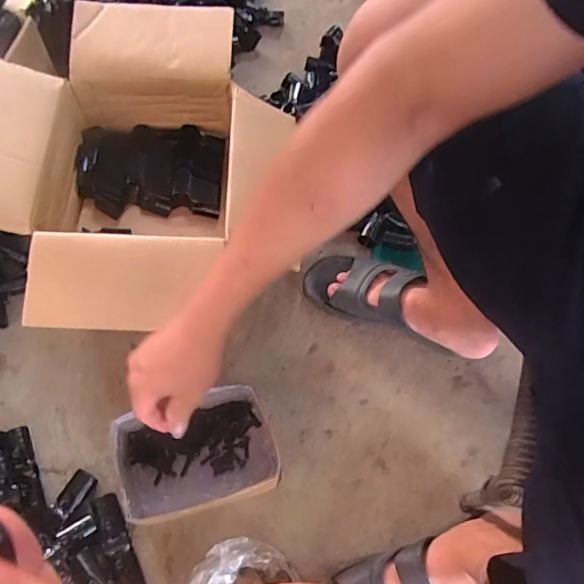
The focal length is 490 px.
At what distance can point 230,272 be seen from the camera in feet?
1.35

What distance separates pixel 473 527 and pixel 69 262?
609 mm

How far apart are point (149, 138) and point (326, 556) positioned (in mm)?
747

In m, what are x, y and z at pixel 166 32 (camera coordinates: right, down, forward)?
(-0.208, -0.423, 0.833)

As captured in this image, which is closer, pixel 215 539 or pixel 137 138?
pixel 215 539

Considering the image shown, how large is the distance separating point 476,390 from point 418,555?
27.5 centimetres

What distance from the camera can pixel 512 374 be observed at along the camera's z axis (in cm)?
75.7

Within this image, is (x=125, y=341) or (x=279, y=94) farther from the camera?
(x=279, y=94)

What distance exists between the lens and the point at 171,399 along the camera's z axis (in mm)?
457

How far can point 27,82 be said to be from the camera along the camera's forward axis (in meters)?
0.79

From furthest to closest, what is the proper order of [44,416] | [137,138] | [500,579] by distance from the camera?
[137,138]
[44,416]
[500,579]

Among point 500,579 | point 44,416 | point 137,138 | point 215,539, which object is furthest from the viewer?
point 137,138

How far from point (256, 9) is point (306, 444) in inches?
35.99

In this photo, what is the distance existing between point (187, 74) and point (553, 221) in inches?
24.60

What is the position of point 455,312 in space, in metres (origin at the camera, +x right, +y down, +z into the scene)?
(0.217, 0.031, 0.659)

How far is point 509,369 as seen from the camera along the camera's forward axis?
762 millimetres

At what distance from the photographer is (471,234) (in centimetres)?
48.4

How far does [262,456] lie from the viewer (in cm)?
67.8

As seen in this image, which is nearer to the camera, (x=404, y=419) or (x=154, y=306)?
(x=154, y=306)

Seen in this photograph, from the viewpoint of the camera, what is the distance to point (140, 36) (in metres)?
0.83

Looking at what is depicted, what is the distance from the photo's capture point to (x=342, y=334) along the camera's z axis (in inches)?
30.48

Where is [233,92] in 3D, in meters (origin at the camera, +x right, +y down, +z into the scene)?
(-0.096, -0.315, 0.808)

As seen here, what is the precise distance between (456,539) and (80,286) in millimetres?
565
